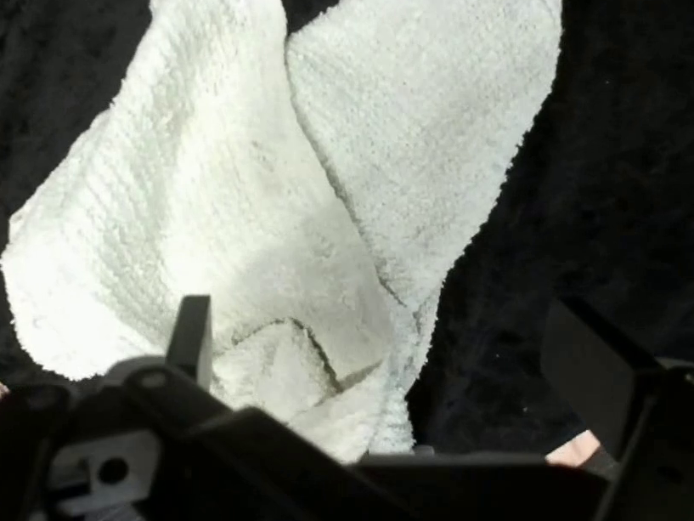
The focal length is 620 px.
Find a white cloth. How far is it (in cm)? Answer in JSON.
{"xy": [186, 206], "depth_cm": 23.1}
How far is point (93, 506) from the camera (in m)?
0.113
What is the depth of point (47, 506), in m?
0.090
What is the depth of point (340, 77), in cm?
20.7
